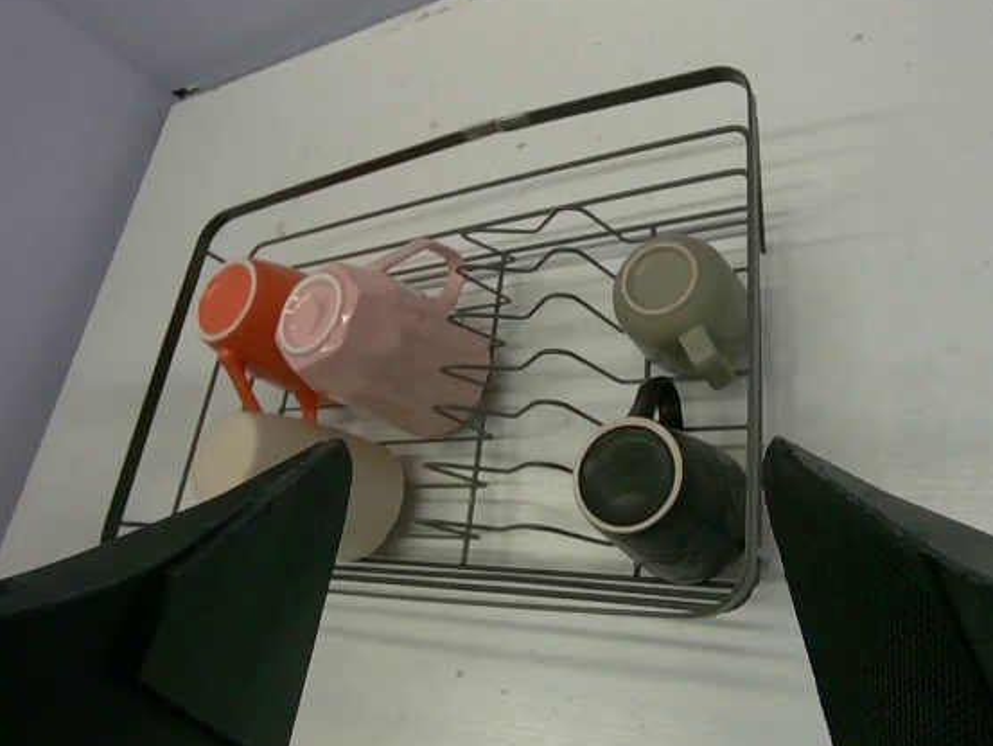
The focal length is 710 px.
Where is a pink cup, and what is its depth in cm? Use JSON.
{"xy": [367, 340], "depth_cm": 37.2}
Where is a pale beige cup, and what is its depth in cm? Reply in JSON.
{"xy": [243, 444], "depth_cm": 37.2}
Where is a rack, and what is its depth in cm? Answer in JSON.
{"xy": [498, 538], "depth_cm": 43.0}
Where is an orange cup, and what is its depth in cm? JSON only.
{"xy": [243, 297], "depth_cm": 43.0}
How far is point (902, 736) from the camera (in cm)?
8.7
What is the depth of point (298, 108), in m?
0.740
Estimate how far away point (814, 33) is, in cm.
45.5
